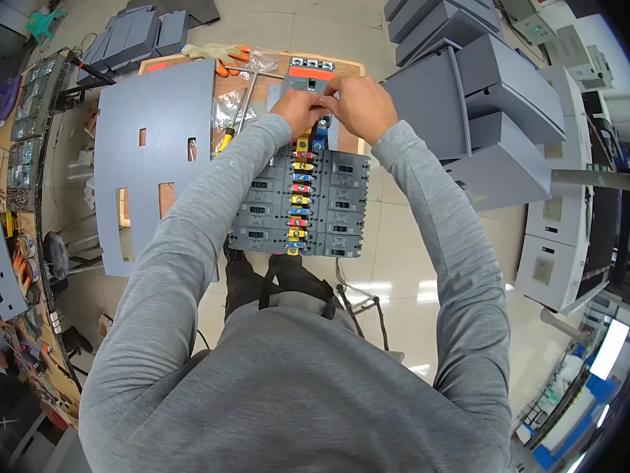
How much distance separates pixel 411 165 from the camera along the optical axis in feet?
0.85

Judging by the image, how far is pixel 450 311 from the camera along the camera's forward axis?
0.824 ft

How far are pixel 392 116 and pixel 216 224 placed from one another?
0.27 m

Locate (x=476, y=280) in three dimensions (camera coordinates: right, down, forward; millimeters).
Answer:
(185, 51, 231)

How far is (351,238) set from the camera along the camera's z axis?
1.737 ft

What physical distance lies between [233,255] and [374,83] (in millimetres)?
1072

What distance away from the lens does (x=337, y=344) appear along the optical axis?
1.018 feet

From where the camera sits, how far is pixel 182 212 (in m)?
0.27

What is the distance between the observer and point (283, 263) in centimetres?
110.9

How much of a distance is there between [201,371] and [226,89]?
63.5 centimetres

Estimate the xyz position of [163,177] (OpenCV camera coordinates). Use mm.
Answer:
(-395, -152, 534)

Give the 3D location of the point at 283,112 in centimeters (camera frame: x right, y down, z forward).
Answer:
(-4.6, -19.3, 34.2)

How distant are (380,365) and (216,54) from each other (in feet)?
2.55

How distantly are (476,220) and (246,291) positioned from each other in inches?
24.32

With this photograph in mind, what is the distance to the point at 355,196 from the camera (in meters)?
0.51

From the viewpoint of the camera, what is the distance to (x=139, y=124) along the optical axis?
0.49 metres

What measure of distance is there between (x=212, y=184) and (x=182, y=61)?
52.5 centimetres

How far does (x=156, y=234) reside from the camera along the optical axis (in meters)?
0.25
